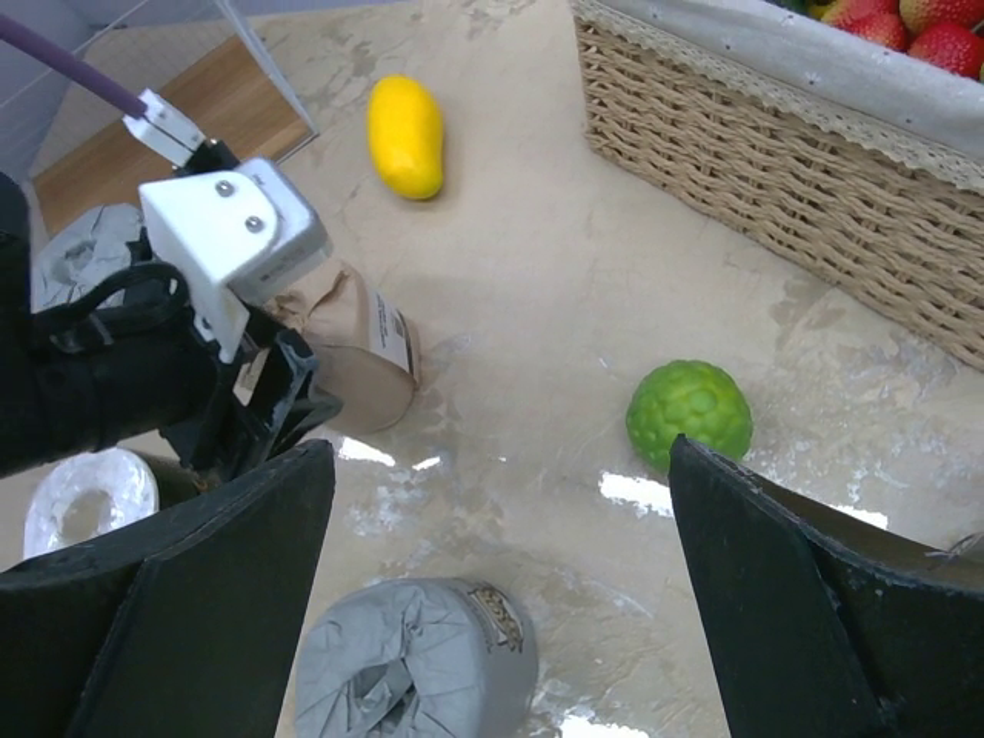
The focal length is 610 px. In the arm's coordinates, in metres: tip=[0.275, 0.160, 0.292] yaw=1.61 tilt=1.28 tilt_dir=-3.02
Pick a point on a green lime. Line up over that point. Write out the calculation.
Green lime: at (692, 398)
Going straight down, the gripper lands at: (612, 560)
Offset right in the image ≈ 0.058 m
Offset up in the image ≈ 0.082 m
Image right, in the arm's axes = (cos(yaw), sin(yaw)) = (cos(1.61), sin(1.61)) = (-0.039, 0.999)
Image up, in the arm's axes = (-sin(yaw), cos(yaw)) = (-0.999, -0.039)
Move = offset right × image right + offset up × image up = 0.058 × (-0.039, 0.999) + 0.082 × (-0.999, -0.039) = (-0.084, 0.055) m
New position = tip + move = (0.275, 0.160) + (-0.084, 0.055) = (0.191, 0.215) m
Length of the move = √((-0.084)² + 0.055²) = 0.100 m
Lined up already (within 0.02 m)? 0.100 ≥ 0.02, so no
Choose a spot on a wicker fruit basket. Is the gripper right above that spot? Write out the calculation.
Wicker fruit basket: at (877, 223)
Going straight down, the gripper lands at: (612, 560)
Offset right in the image ≈ 0.171 m
Offset up in the image ≈ 0.173 m
Image right, in the arm's axes = (cos(yaw), sin(yaw)) = (cos(1.61), sin(1.61)) = (-0.039, 0.999)
Image up, in the arm's axes = (-sin(yaw), cos(yaw)) = (-0.999, -0.039)
Move = offset right × image right + offset up × image up = 0.171 × (-0.039, 0.999) + 0.173 × (-0.999, -0.039) = (-0.179, 0.164) m
New position = tip + move = (0.275, 0.160) + (-0.179, 0.164) = (0.096, 0.324) m
Length of the move = √((-0.179)² + 0.164²) = 0.243 m
Lined up (within 0.02 m)? 0.243 ≥ 0.02, so no
